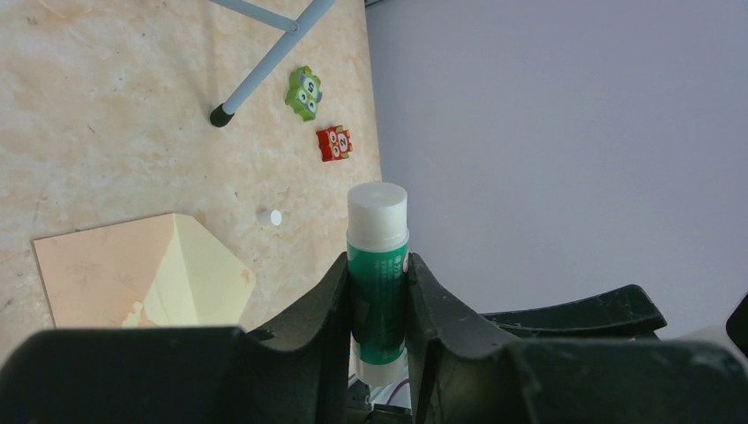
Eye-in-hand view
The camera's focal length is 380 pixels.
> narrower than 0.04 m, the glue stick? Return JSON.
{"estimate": true}
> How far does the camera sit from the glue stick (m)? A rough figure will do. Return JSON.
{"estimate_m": 0.11}
